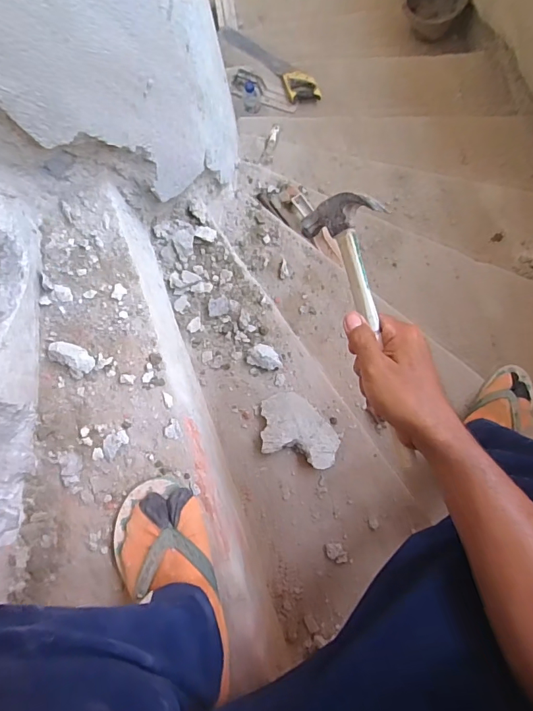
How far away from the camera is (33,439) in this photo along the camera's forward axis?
1.812 ft

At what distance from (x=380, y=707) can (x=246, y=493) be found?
0.38m

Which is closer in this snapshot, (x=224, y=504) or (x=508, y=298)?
(x=224, y=504)

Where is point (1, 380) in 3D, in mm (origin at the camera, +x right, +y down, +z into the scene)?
(-290, 27, 481)

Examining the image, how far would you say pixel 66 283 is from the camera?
22.41 inches

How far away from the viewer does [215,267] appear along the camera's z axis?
0.75 m

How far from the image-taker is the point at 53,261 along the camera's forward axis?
1.868 ft

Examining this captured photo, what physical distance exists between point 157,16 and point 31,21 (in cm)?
14.4

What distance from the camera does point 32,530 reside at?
54.2 centimetres

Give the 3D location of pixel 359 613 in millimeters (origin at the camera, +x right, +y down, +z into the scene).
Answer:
(88, 245, 417)

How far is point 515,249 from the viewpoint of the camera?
4.059 feet

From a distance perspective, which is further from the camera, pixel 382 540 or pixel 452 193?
pixel 452 193

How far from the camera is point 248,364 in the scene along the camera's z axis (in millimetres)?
738

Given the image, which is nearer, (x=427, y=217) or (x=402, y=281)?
(x=402, y=281)

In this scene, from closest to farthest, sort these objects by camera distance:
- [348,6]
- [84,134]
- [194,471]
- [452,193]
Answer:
[84,134]
[194,471]
[452,193]
[348,6]

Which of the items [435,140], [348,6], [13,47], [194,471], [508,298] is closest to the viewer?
[13,47]

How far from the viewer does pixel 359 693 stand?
38.4cm

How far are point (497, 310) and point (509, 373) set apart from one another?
271 mm

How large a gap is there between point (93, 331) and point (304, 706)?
460 mm

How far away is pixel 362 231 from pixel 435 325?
294 mm

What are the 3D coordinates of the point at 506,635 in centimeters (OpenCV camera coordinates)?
(19.2, 22.4, 35.1)

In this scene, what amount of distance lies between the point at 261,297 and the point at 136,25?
1.313ft

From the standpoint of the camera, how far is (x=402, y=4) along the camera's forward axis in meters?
1.70
